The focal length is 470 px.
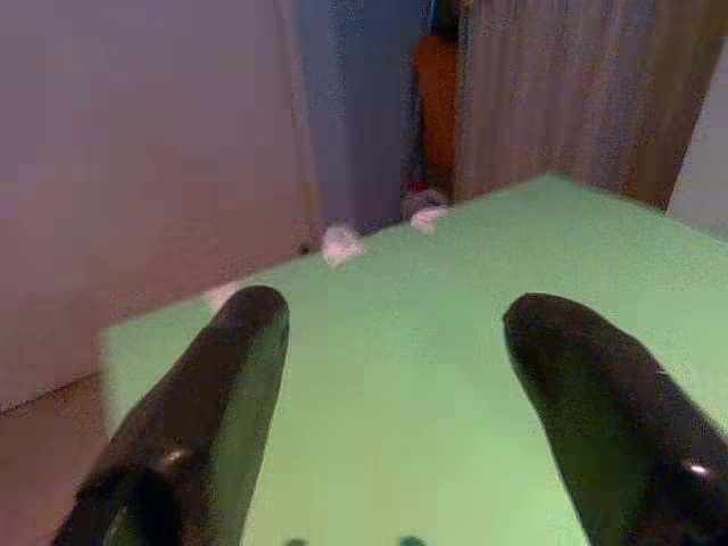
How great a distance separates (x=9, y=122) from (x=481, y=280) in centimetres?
82.1

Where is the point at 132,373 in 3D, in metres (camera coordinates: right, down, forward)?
(-0.198, 0.085, 0.388)

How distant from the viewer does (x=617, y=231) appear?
0.512 m

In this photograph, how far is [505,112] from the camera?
841mm

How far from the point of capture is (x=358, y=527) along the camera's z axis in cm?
26.3

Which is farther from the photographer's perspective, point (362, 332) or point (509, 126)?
point (509, 126)

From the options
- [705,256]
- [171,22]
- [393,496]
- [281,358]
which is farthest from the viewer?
[171,22]

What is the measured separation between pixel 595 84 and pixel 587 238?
0.317 metres

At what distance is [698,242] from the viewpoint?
18.80 inches

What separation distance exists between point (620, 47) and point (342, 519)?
2.267 feet

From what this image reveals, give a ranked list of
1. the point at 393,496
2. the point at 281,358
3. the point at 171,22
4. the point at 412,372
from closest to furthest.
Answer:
the point at 281,358 → the point at 393,496 → the point at 412,372 → the point at 171,22

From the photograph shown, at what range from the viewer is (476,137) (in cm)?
91.3

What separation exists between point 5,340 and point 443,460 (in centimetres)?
94.4

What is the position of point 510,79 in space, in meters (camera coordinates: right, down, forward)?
(0.252, -0.342, 0.810)

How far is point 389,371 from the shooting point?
0.364 metres

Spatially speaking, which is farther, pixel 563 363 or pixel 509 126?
pixel 509 126

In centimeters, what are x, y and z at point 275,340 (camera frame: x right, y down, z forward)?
(-1.8, 1.3, 9.2)

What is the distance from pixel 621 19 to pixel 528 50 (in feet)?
0.535

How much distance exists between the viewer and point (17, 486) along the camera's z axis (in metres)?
0.817

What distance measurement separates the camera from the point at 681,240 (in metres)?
0.483

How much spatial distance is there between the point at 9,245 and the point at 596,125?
1.016 m

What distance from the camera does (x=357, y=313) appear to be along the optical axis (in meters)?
0.430

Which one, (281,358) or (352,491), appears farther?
(352,491)
